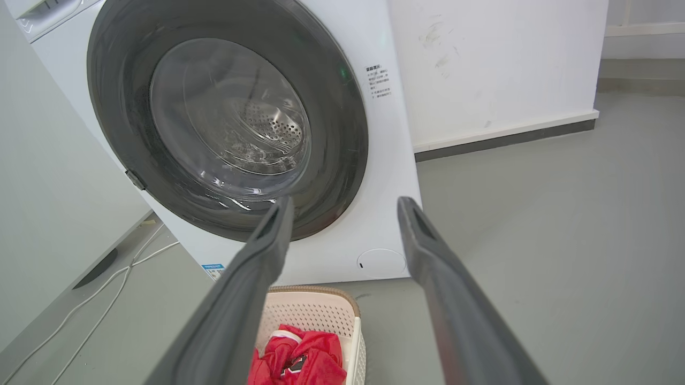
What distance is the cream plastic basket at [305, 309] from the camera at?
Roughly 58.7 cm.
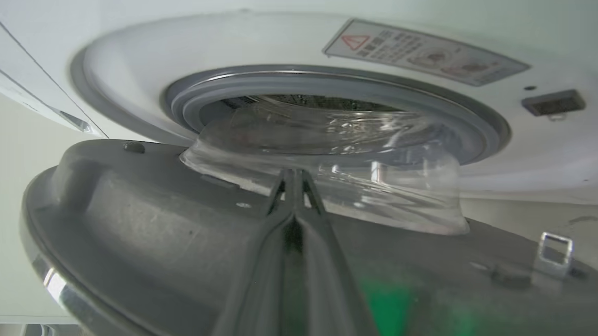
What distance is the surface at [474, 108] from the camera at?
Roughly 14.7 cm.
